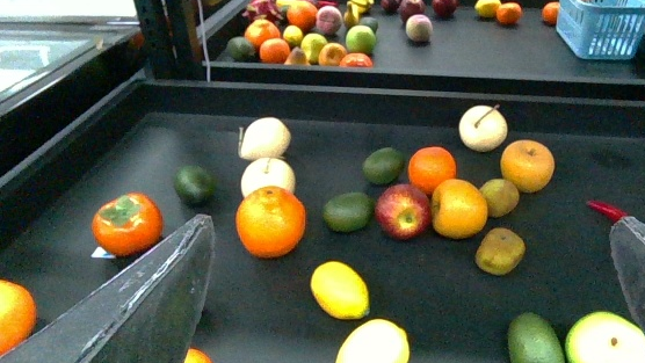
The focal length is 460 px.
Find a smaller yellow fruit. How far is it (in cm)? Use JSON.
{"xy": [339, 289], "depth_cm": 56.7}
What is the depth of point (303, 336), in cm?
55.6
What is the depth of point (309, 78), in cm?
108.6
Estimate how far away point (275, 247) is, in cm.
63.3
